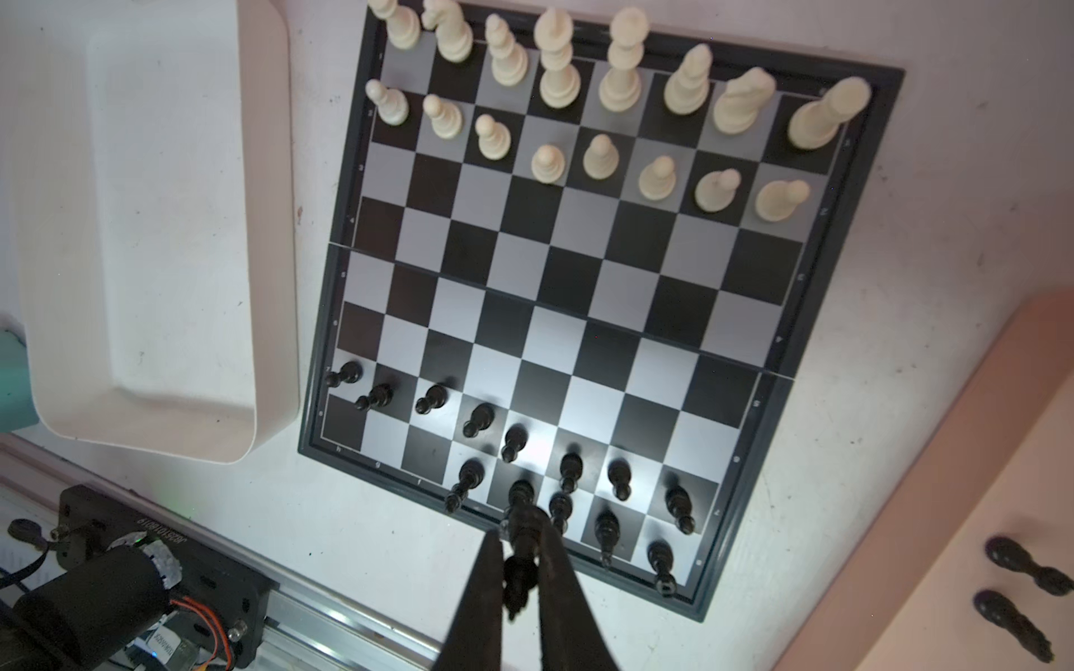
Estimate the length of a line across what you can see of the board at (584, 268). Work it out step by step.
Physical size ≈ 24.7 cm
Edge pixels: (340, 180), (804, 347)
Size in the image = sqrt((804 - 340)^2 + (347 - 180)^2) = 493 px
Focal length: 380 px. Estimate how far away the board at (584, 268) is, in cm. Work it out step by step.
Distance from the camera = focal length * physical size / size in the image = 380 * 24.7 / 493 = 19.0 cm
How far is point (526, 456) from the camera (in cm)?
20.5
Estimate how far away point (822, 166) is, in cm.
16.2
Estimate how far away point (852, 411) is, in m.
0.187
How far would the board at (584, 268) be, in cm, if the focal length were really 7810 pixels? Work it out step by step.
Distance from the camera = focal length * physical size / size in the image = 7810 * 24.7 / 493 = 391.3 cm
